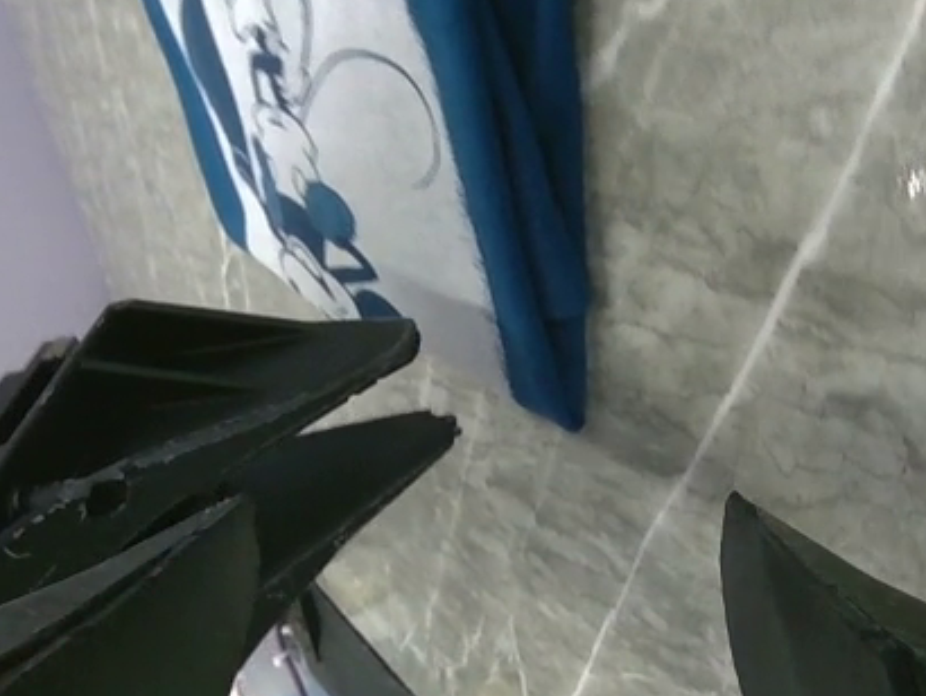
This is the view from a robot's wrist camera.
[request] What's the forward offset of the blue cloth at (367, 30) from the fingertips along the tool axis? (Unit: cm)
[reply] Still 11.7 centimetres.
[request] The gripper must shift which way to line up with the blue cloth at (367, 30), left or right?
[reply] Pretty sure it's left.
